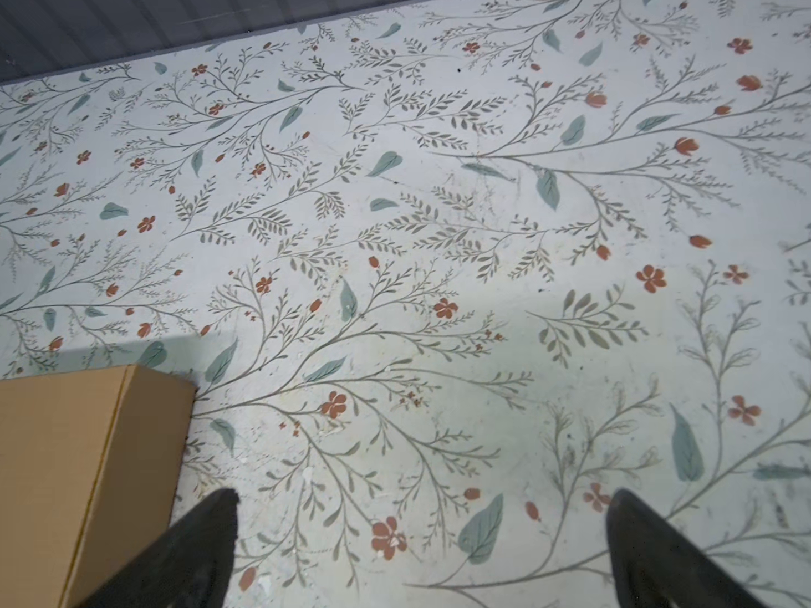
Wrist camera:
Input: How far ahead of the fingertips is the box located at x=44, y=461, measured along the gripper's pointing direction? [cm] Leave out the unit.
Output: 7.6
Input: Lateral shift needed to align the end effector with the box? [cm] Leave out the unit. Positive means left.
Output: 20.3
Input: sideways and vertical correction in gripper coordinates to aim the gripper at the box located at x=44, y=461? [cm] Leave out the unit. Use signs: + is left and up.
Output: (20.3, -7.2)
